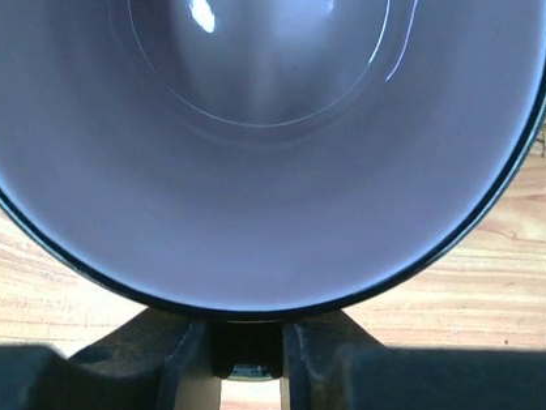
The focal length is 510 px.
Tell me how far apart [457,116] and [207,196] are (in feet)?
0.17

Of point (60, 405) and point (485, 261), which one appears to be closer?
point (60, 405)

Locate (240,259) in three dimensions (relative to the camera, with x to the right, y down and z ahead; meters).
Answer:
(-0.006, 0.010, 0.094)

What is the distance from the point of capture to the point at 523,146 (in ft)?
0.24

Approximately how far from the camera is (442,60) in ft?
0.31

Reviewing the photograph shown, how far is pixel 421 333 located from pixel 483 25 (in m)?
0.15

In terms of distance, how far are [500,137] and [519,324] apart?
0.15 meters

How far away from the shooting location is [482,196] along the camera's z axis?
77 millimetres

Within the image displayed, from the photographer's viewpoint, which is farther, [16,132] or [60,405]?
[16,132]

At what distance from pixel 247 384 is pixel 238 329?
4.57 inches

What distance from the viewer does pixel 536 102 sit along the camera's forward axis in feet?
0.23

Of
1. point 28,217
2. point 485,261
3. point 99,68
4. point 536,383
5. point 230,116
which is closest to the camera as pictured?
point 536,383

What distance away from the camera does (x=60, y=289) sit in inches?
7.45

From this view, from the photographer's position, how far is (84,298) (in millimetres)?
191

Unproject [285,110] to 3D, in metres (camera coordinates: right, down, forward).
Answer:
(0.003, -0.026, 0.138)

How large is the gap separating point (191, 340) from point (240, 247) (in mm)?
21

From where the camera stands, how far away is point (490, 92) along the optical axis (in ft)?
0.26

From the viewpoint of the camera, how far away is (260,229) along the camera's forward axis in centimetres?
10.1

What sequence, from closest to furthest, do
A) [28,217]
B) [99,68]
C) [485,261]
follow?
1. [28,217]
2. [99,68]
3. [485,261]

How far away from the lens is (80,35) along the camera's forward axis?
0.10 m

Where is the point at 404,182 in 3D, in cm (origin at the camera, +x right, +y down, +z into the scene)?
(2.4, -0.4, 9.2)

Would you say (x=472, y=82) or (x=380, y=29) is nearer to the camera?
(x=472, y=82)

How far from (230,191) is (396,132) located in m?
0.04
